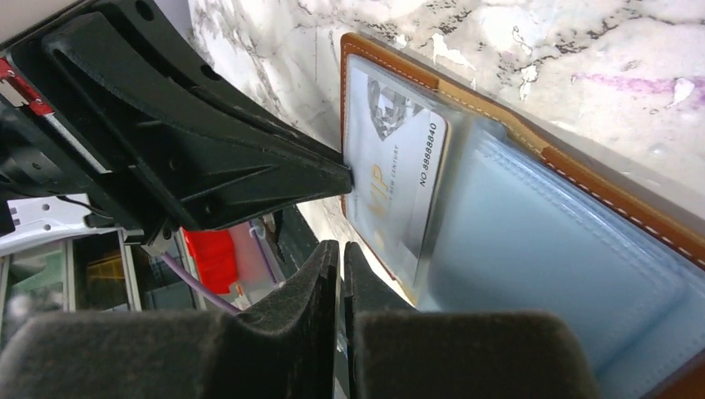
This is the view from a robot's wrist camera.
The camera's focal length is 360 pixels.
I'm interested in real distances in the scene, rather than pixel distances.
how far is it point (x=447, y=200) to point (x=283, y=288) roughly 62mm
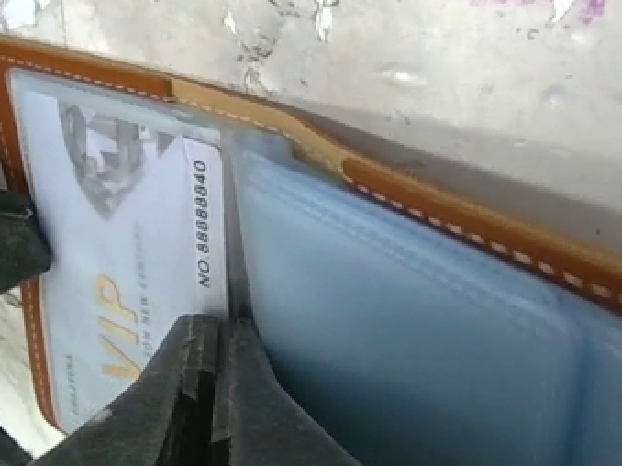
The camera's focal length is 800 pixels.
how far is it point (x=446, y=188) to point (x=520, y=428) roughly 33mm
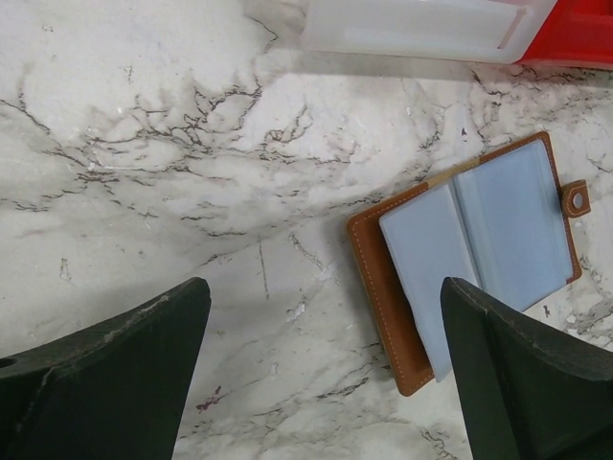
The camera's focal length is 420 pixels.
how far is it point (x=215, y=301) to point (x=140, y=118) roughly 87mm
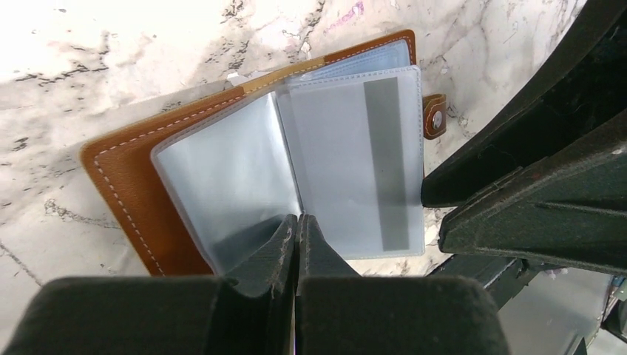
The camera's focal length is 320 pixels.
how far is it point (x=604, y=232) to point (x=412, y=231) roughly 70mm
